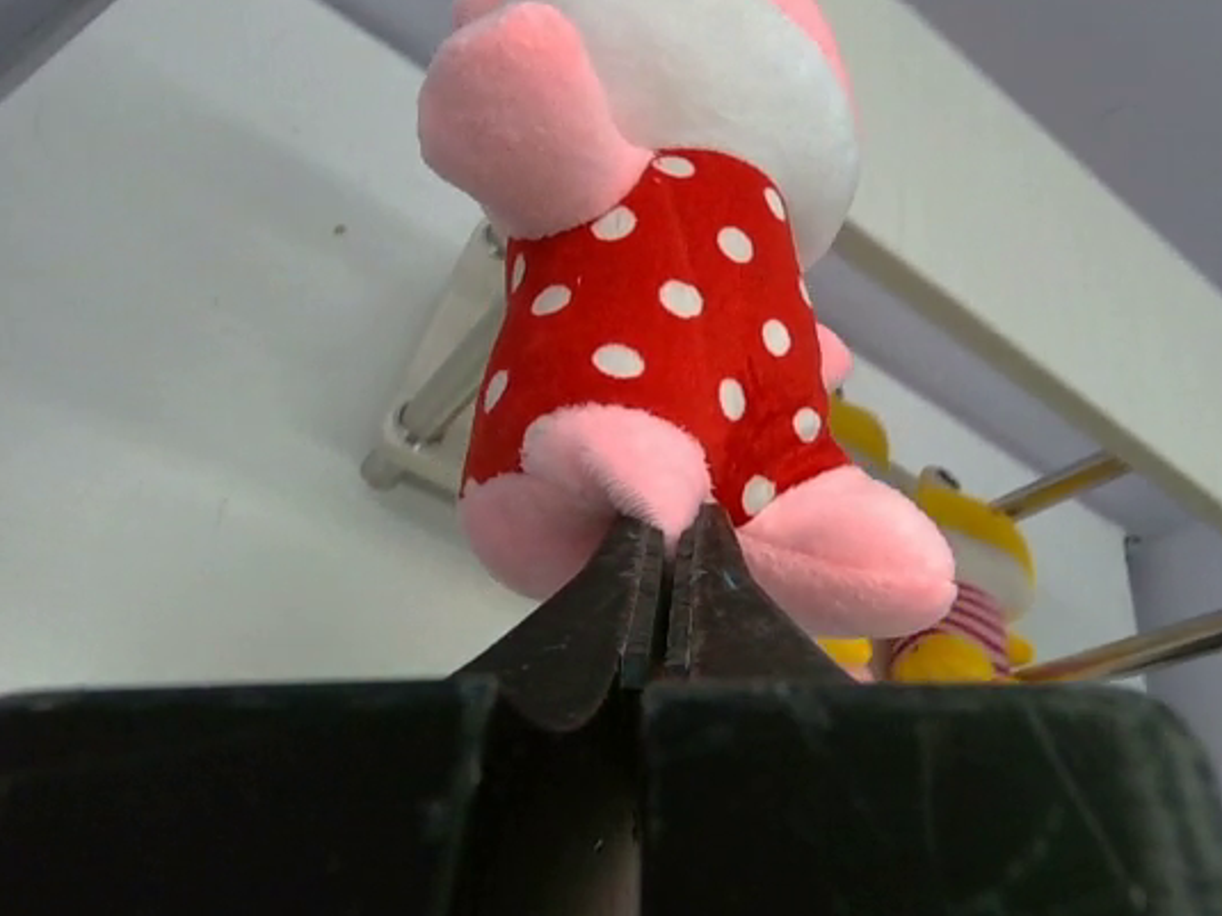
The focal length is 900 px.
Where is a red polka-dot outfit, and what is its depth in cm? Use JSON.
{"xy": [665, 309], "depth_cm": 16.0}
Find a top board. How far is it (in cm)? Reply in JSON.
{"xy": [1106, 325], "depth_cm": 42.9}
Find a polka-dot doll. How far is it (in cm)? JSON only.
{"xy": [633, 99], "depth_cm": 17.6}
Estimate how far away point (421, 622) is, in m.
0.523
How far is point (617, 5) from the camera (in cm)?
17.8
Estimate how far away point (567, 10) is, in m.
0.179
